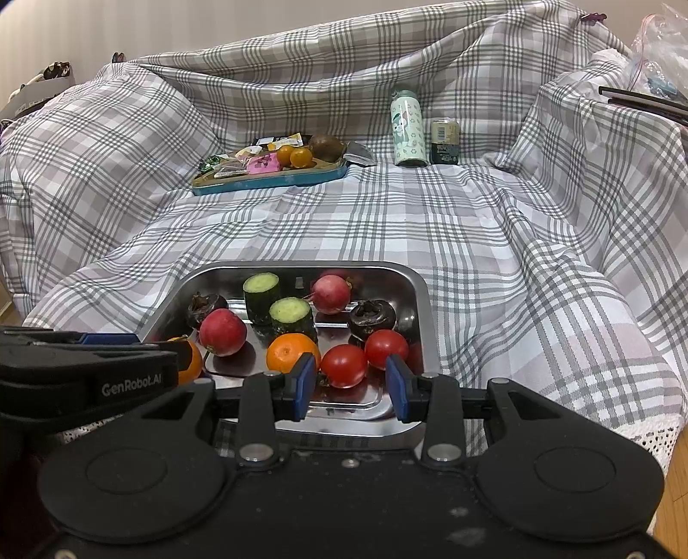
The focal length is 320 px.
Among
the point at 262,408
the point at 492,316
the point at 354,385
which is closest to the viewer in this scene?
the point at 262,408

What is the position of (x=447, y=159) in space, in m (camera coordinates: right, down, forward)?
(0.186, -0.239, 0.582)

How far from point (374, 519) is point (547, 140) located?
580mm

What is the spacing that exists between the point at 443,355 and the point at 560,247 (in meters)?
0.159

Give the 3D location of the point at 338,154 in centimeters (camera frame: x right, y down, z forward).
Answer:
(-2.5, -23.3, 55.8)

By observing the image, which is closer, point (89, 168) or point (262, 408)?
point (262, 408)

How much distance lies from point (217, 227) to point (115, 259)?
0.171 m

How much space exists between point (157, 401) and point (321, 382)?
0.163 meters

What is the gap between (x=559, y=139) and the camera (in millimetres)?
391

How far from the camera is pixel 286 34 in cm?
52.7

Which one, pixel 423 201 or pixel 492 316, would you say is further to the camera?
pixel 423 201

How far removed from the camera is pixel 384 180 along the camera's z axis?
52.7 cm

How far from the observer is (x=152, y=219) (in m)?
0.507

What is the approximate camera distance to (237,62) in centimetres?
56.1

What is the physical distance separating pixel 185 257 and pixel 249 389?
322mm

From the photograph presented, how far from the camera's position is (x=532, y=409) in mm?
72

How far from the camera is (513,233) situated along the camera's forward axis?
1.064 feet

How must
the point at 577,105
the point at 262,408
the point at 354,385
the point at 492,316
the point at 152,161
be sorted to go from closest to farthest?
the point at 262,408, the point at 354,385, the point at 492,316, the point at 577,105, the point at 152,161

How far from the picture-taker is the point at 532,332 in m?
0.178

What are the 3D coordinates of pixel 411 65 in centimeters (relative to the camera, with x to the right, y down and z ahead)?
(11.7, -43.1, 52.8)

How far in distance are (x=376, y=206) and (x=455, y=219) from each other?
0.113m

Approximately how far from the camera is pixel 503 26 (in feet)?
1.379
